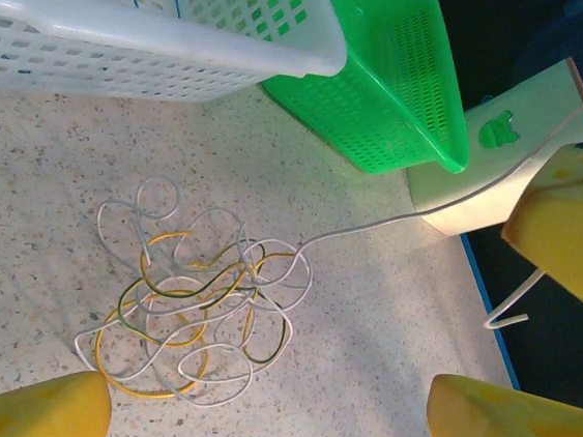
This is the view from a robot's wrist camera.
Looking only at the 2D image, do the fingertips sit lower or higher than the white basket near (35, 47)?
The fingertips are lower in the 2D image.
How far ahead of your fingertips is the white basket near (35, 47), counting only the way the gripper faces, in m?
Estimated 0.109 m.
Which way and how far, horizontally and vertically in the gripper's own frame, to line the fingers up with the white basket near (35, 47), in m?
The sideways and vertical offset from the gripper's axis to the white basket near (35, 47) is 0.093 m left and 0.072 m up.
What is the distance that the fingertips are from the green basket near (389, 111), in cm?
The fingertips are 30.4 cm from the green basket near (389, 111).
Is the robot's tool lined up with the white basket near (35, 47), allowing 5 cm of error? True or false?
False.
